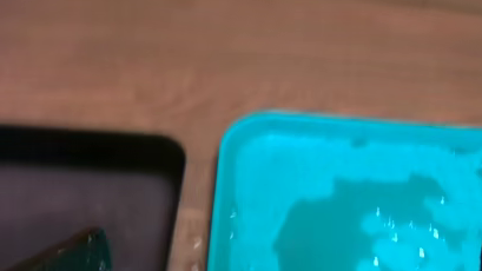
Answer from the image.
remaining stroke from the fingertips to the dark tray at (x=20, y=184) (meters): 0.151
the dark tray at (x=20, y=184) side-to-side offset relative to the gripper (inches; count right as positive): -7.8
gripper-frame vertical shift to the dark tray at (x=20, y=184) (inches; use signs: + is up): -3.7
